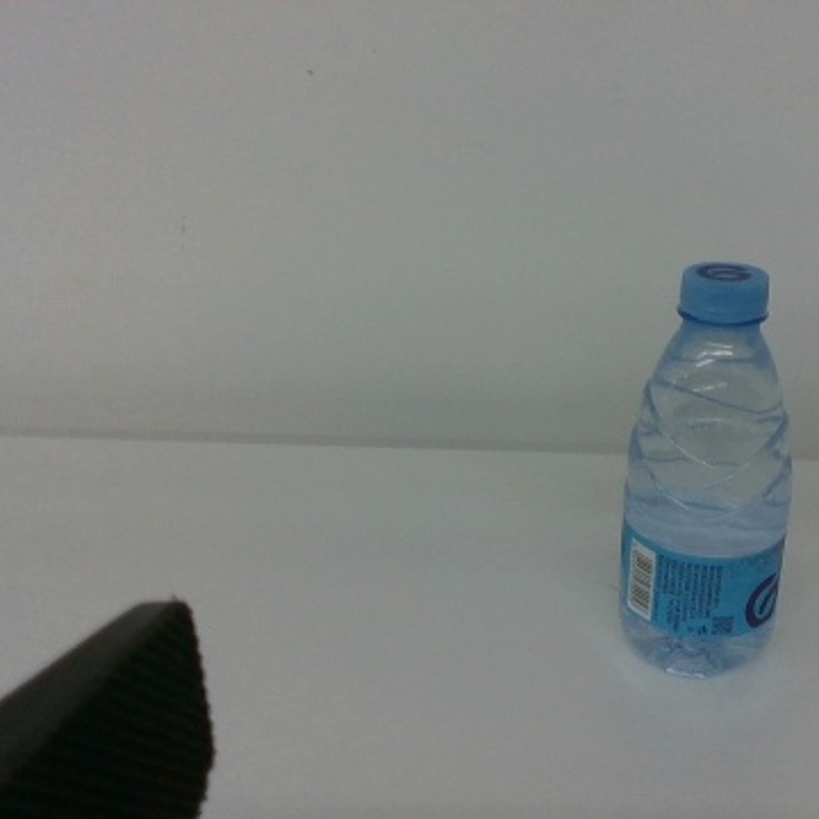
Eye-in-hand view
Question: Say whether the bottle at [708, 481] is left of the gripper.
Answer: No.

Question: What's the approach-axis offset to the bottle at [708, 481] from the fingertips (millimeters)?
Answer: 239 mm.

